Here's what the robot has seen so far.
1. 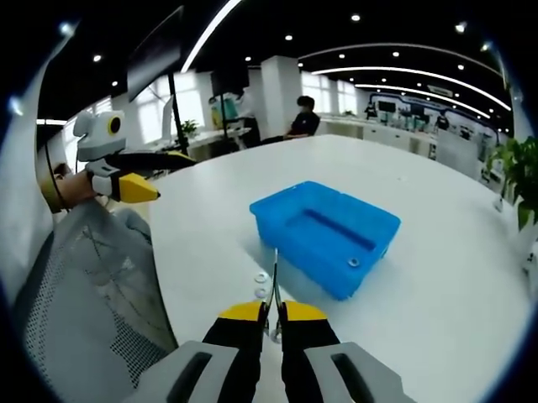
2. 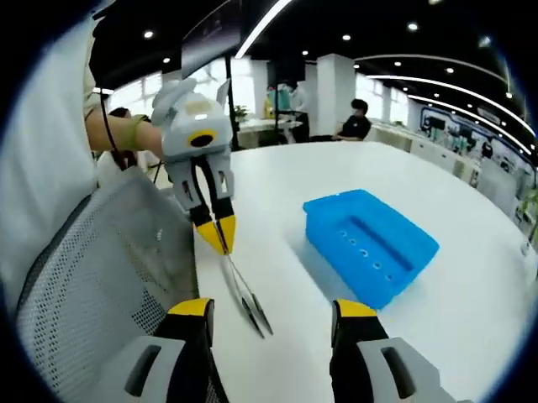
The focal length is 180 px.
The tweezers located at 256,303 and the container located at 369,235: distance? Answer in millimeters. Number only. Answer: 194
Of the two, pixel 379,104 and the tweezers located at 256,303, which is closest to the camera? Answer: tweezers located at 256,303
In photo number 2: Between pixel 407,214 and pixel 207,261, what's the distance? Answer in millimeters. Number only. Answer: 378
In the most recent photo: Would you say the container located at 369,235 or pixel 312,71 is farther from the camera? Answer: pixel 312,71
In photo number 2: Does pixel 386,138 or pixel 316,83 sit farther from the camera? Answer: pixel 316,83
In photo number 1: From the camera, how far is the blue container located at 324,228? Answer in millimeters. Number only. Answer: 258
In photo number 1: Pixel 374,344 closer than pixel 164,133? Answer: yes
